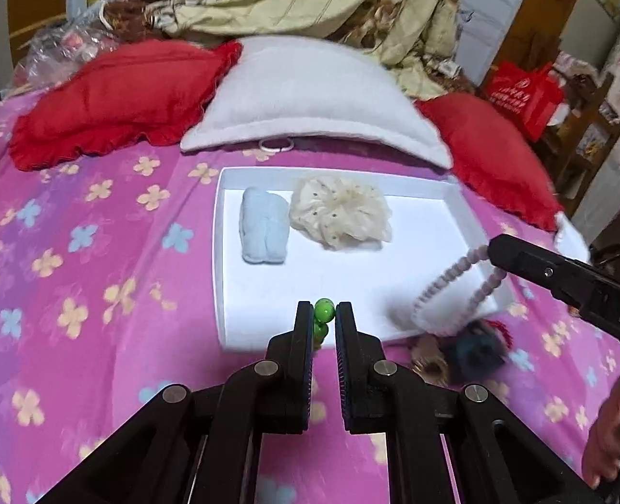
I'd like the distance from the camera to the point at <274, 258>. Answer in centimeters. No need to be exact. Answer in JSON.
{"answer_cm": 28}
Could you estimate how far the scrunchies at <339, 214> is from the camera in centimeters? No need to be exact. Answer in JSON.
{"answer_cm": 30}
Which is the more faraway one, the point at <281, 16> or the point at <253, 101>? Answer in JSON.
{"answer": "point at <281, 16>"}
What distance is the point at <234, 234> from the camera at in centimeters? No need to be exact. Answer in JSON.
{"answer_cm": 31}
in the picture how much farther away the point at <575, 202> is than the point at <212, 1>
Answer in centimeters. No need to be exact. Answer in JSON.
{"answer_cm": 45}
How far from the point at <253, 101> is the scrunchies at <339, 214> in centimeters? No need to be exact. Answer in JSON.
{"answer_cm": 21}
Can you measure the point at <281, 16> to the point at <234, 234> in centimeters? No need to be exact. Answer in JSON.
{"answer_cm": 68}
